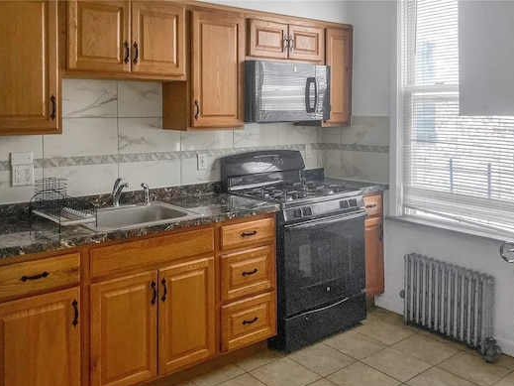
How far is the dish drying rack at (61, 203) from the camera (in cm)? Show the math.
Opposite edges: (28, 209), (96, 209)
Actual size ≈ 36.9 cm
Size in pixels = 96 - 28 = 68 px
Focal length ≈ 530 px
Distance from the camera = focal length * actual size / size in pixels = 530 * 36.9 / 68 = 287.6 cm
